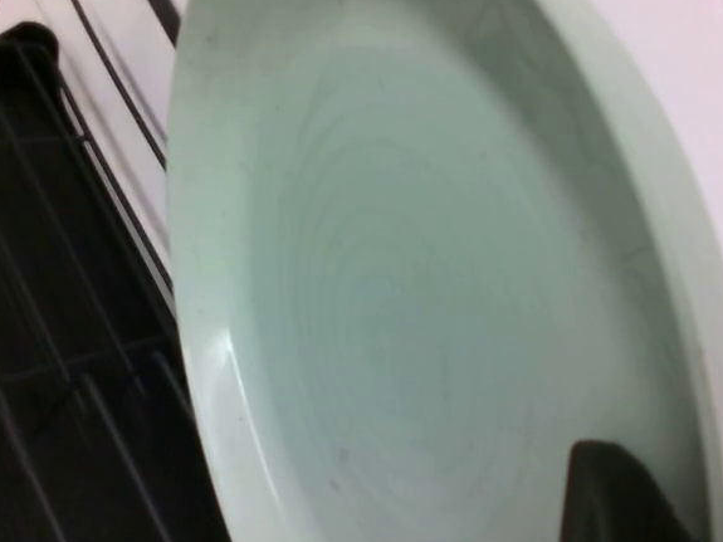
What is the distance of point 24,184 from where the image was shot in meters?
0.349

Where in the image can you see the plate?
(431,263)

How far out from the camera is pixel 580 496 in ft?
0.352

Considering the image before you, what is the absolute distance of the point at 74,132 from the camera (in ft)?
1.245

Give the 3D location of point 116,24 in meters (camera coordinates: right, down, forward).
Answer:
(-0.134, -0.135, 0.417)

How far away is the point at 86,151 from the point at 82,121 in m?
0.017

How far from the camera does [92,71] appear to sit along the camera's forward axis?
0.404 metres

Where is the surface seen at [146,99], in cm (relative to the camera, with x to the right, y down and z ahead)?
(-11.6, -9.3, 41.1)

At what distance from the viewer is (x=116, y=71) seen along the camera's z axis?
0.410 metres

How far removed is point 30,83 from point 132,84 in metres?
0.054

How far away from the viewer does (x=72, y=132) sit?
1.241 feet

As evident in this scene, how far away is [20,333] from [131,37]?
18.6 cm

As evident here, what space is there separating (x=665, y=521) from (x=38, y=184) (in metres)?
0.329

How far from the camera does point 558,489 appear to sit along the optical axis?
0.143 metres

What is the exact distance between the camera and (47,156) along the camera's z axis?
0.363 m
